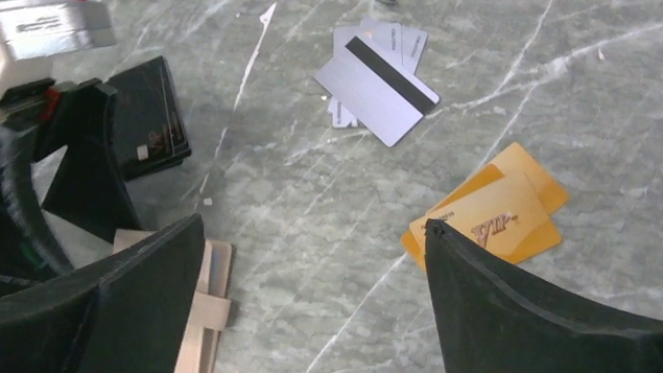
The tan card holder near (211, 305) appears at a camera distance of 32 cm.
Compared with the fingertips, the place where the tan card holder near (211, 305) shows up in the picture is lower.
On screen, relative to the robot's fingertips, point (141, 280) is lower.
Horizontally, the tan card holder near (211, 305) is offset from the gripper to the left.
